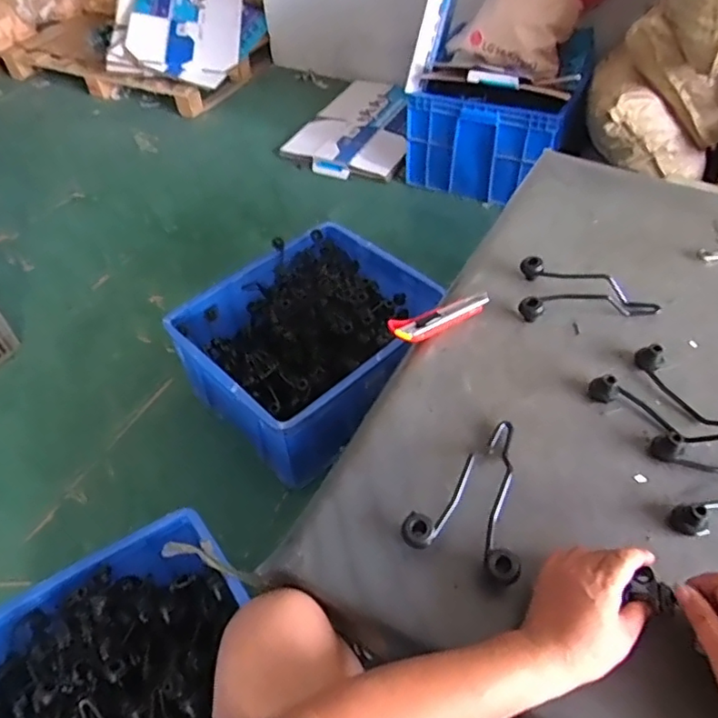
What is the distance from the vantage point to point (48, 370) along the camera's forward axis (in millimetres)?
1733

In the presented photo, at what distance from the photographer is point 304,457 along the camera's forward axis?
136.5 centimetres

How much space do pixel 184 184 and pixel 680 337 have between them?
7.022 feet

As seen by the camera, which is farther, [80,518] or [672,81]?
[672,81]

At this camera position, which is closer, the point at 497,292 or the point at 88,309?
the point at 497,292

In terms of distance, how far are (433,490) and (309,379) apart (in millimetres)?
795

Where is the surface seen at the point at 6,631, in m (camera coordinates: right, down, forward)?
(-0.633, 0.489, 1.039)

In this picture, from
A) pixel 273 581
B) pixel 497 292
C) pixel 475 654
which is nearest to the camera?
pixel 475 654

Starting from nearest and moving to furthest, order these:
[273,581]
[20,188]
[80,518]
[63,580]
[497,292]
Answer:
[273,581] < [497,292] < [63,580] < [80,518] < [20,188]

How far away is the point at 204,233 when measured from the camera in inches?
84.33

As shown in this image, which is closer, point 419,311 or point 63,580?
point 63,580

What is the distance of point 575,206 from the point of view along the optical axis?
979 mm

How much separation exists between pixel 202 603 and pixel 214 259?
1.259 meters

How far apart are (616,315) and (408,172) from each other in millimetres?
1623

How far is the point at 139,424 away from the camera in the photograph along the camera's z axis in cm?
159.4

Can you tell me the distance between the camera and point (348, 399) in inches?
55.71

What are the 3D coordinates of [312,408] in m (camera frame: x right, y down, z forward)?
(-0.105, 0.111, 1.300)

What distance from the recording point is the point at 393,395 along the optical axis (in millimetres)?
752

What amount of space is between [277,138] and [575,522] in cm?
231.6

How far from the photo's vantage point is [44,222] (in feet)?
7.180

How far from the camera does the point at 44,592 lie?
1.065 metres

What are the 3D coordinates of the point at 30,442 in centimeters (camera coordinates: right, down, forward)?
(-90.0, 22.8, 158.5)

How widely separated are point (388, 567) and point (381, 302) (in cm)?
111.4
